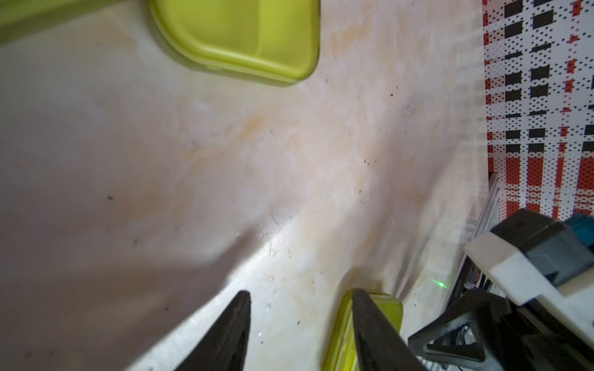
Distance of the point at (224, 209) from the lens?
[A] 66 mm
[B] 100 mm
[B] 100 mm
Give me the depth of the point at (133, 283).
[A] 80 mm
[B] 55 mm
[A] 80 mm
How far is it from the point at (133, 283) over to the point at (233, 275)?
[A] 20 mm
[B] 41 mm
[B] 41 mm
How far does the point at (257, 137) lie from the point of view of this shot?
[A] 185 mm
[B] 107 mm
[B] 107 mm
